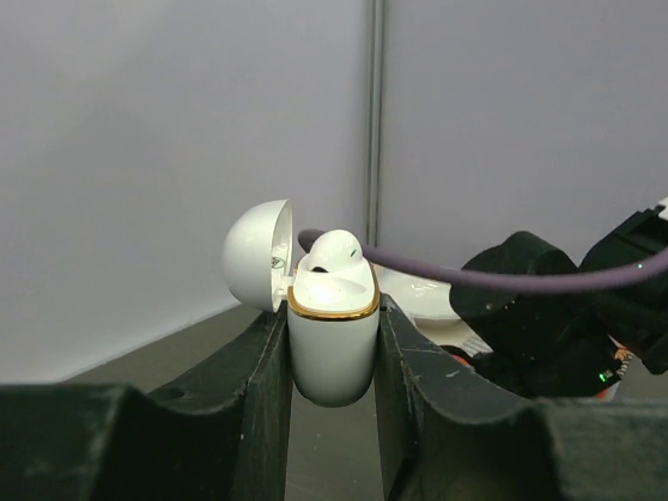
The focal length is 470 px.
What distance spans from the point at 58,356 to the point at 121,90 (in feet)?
1.27

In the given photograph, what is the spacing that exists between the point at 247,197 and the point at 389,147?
364 millimetres

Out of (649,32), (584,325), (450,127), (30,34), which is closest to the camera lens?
(584,325)

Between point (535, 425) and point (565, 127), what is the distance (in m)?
0.85

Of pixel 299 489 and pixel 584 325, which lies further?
pixel 299 489

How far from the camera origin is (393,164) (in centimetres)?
103.5

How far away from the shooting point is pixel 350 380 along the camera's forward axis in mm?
111

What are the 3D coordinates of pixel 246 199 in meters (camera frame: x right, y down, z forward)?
(-0.158, -0.092, 0.837)

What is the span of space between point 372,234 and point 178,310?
50.6 centimetres

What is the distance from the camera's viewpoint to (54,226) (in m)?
0.61

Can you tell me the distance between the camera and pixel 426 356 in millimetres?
93

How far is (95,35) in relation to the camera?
0.59 metres

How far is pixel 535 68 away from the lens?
2.547 feet

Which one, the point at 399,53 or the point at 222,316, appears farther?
the point at 399,53

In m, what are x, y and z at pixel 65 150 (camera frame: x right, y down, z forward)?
(-0.351, -0.131, 0.601)

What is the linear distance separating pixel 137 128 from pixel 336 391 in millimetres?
653

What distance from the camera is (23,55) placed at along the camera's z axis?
0.54m

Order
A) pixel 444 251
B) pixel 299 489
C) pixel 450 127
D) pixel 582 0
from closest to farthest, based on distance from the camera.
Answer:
pixel 299 489 < pixel 582 0 < pixel 450 127 < pixel 444 251

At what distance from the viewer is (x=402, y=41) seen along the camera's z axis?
3.072ft

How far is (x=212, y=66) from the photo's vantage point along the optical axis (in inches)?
28.43

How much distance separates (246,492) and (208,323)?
2.459ft

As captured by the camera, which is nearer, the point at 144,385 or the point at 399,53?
the point at 144,385

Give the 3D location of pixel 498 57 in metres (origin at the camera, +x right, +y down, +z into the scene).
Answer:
(0.289, -0.339, 0.815)
